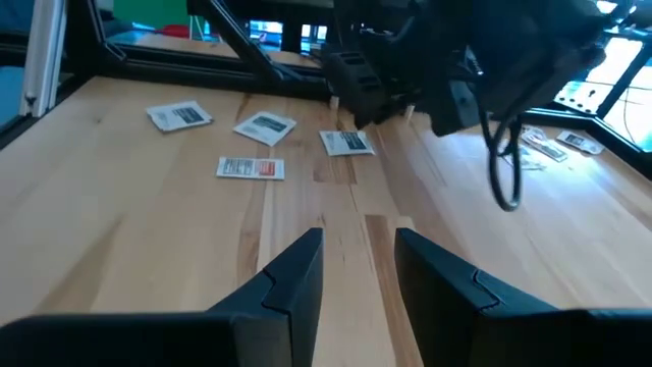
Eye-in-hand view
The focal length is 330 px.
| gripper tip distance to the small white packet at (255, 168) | 22.8 centimeters. |
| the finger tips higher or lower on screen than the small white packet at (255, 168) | Lower. |
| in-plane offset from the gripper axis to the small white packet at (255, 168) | 8.6 centimeters left, 4.2 centimeters down. |
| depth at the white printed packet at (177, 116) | 36.3 centimeters. |
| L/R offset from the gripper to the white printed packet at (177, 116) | 18.4 centimeters left. |
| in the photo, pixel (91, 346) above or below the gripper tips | Below. |
